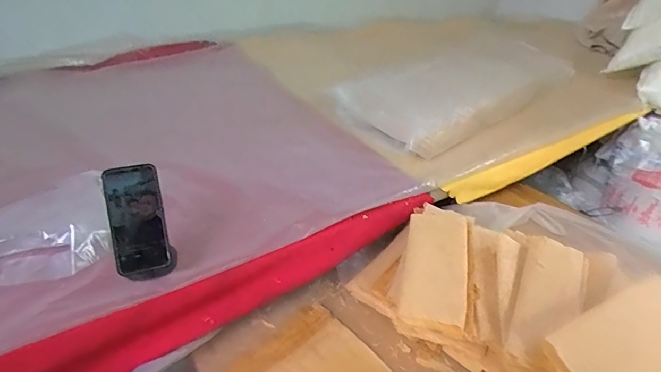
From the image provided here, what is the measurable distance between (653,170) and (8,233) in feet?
5.863

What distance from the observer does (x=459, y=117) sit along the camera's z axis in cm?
104.8

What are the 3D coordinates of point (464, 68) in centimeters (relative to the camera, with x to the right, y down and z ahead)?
(43.3, -38.1, 130.6)

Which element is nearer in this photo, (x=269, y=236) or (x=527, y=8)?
(x=269, y=236)

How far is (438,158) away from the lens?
40.49 inches

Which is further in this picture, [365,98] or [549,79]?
[549,79]

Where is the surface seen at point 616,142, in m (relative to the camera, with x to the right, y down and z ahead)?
(1.048, -0.161, 1.480)

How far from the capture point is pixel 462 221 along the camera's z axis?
0.762 meters

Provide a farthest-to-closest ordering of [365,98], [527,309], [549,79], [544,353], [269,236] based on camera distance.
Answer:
[549,79] > [365,98] > [269,236] > [527,309] > [544,353]

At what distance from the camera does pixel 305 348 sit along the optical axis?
68.5 cm

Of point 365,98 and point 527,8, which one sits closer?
point 365,98

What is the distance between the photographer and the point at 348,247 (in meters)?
0.787

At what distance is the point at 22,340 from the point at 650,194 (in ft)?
5.490

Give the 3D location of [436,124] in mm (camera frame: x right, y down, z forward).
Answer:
(267, -156, 1014)

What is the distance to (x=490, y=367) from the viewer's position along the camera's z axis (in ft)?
2.038

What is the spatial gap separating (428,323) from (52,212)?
0.707 m

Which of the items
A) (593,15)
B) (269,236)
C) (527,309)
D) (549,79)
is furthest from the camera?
(593,15)

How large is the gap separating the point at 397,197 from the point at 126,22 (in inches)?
23.11

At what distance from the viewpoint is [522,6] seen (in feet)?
6.533

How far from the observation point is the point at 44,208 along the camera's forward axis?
75.8cm

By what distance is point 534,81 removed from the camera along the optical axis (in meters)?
1.391

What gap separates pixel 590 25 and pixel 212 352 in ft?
7.200

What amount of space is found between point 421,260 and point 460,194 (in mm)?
322
